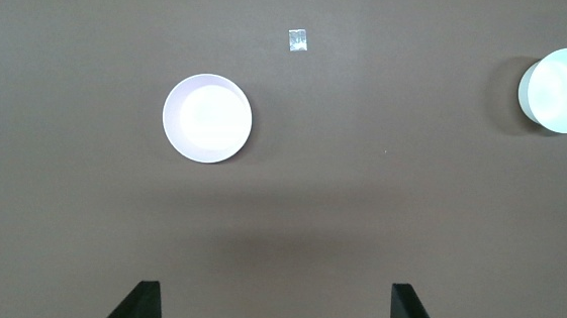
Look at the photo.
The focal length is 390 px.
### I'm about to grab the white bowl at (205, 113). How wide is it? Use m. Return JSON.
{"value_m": 0.121}

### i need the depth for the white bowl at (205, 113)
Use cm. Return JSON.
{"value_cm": 57.0}

